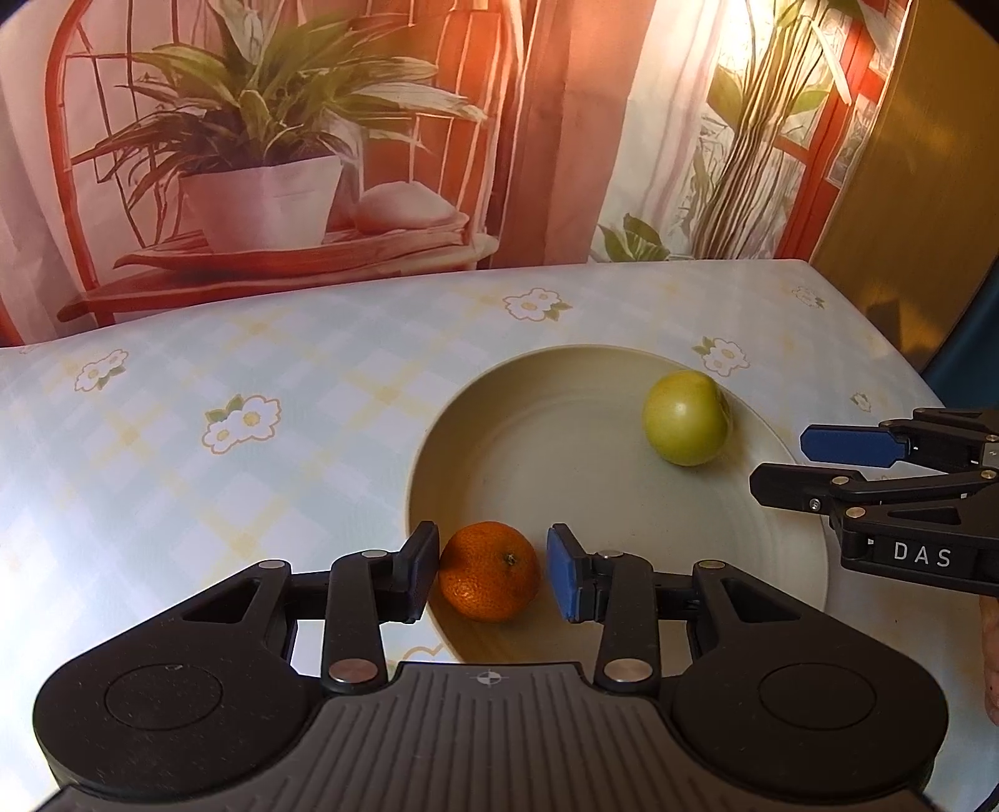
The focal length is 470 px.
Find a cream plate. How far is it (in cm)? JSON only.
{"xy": [562, 450], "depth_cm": 22.6}
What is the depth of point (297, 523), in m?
0.192
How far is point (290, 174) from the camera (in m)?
0.316
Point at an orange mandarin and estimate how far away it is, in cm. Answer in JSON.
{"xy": [484, 574], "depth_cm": 15.2}
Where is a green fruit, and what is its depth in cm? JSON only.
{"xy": [687, 418], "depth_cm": 19.9}
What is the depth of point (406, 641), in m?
0.166
